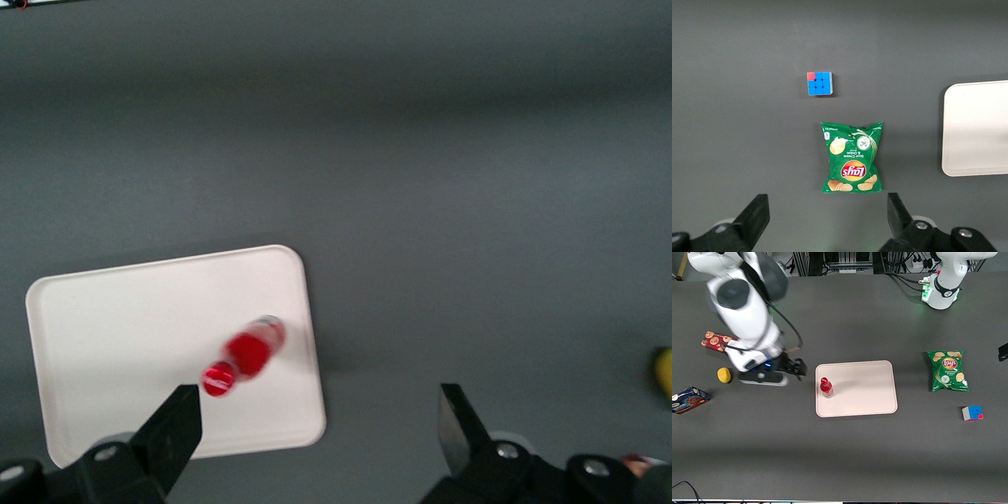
Prompt: What's the left-right separation from the fingertips to the tray located at [126, 336] in millimeters? Reply in plain English.
Response: The left-right offset of the tray located at [126, 336] with respect to the end effector is 264 millimetres left.

Prompt: How far forward is the tray located at [126, 336], measured from the fingertips along where the gripper points in millimeters? Reply in plain English.
Response: In the pointing direction, the distance still to close between the jaws and the tray located at [126, 336] is 344 millimetres.

